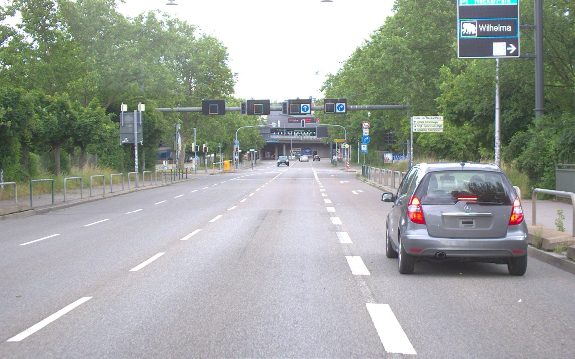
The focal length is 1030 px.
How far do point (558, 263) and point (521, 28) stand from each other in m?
25.3

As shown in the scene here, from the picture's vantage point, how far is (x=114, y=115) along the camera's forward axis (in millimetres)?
62284

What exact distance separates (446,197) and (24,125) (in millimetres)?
30104

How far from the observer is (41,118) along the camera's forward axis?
42.5 meters

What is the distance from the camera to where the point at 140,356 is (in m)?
8.16

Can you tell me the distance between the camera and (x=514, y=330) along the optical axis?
970 cm

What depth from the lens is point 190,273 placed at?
14.5m

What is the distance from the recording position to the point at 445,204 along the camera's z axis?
522 inches

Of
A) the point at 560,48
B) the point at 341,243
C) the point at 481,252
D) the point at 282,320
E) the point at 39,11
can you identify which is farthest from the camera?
the point at 39,11

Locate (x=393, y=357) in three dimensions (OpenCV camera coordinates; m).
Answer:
(0.86, 1.45, 8.20)

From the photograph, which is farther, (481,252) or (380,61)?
(380,61)

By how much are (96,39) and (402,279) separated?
180 feet

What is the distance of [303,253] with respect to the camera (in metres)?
17.7

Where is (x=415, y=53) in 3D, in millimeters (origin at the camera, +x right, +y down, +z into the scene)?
(9061, -8458, 71473)

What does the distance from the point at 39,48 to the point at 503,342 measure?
61.8m

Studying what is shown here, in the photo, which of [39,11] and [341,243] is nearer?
[341,243]

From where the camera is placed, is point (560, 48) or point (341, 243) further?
point (560, 48)

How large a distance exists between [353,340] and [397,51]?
212 ft

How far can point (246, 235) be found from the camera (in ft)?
70.5

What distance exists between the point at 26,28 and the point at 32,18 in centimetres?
344

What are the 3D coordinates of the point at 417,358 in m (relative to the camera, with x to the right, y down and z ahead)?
(1.06, 1.46, 8.23)

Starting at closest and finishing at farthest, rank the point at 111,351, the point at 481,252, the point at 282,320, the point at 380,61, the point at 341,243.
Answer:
the point at 111,351, the point at 282,320, the point at 481,252, the point at 341,243, the point at 380,61

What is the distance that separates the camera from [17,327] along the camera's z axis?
970 centimetres
